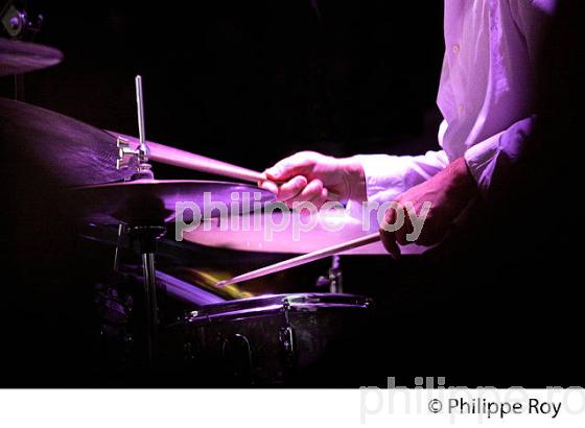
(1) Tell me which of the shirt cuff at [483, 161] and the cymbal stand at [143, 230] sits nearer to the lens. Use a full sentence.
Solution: Looking at the shirt cuff at [483, 161] and the cymbal stand at [143, 230], the camera sits closer to the shirt cuff.
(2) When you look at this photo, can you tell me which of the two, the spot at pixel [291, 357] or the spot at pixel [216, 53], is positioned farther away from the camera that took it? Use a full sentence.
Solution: Of the pair the spot at pixel [291, 357] and the spot at pixel [216, 53], the one farther out is the spot at pixel [216, 53].
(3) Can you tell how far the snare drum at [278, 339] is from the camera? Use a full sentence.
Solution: In camera coordinates, the snare drum at [278, 339] has a depth of 5.5 feet.
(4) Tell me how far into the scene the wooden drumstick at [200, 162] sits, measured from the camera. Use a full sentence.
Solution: The wooden drumstick at [200, 162] is at a depth of 5.4 feet.
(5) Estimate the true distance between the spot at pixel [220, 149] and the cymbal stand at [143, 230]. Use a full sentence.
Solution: The distance of the spot at pixel [220, 149] from the cymbal stand at [143, 230] is about 2.5 feet.
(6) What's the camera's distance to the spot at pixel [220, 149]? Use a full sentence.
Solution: The camera's distance to the spot at pixel [220, 149] comes out to 8.1 feet.
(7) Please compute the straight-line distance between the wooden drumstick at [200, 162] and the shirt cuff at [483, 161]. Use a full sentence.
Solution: The vector from the wooden drumstick at [200, 162] to the shirt cuff at [483, 161] has a length of 1.5 feet.
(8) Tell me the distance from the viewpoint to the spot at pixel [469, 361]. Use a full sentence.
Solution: The camera's distance to the spot at pixel [469, 361] comes out to 4.7 feet.
